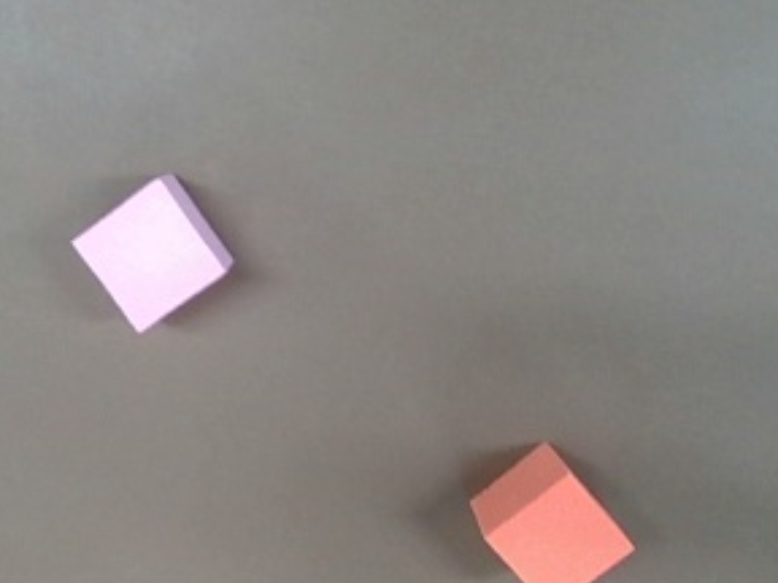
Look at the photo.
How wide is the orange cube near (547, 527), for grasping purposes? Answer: 0.078 meters
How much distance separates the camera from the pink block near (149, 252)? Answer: 0.565 meters
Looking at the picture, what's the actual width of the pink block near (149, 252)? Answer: 0.064 meters
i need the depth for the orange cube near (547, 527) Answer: 0.585 meters
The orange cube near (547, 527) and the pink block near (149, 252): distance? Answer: 0.268 meters
